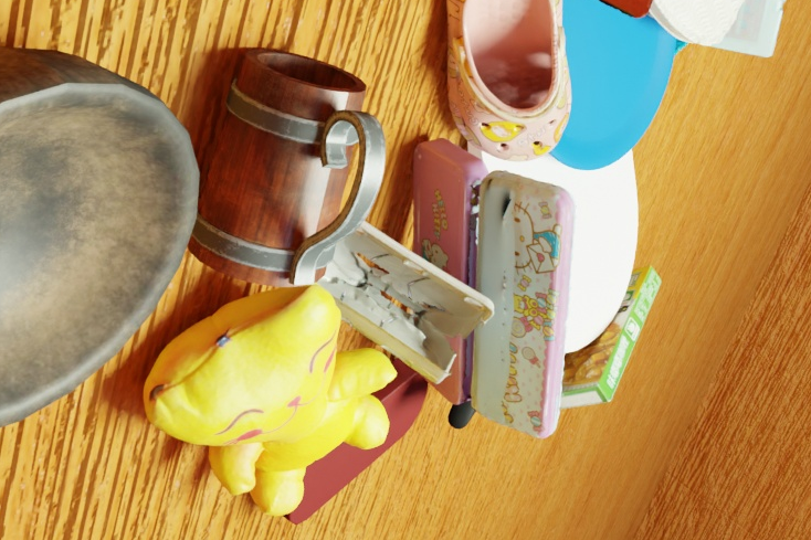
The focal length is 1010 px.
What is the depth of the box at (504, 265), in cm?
76.5
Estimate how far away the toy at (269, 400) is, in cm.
67.3
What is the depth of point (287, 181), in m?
0.509
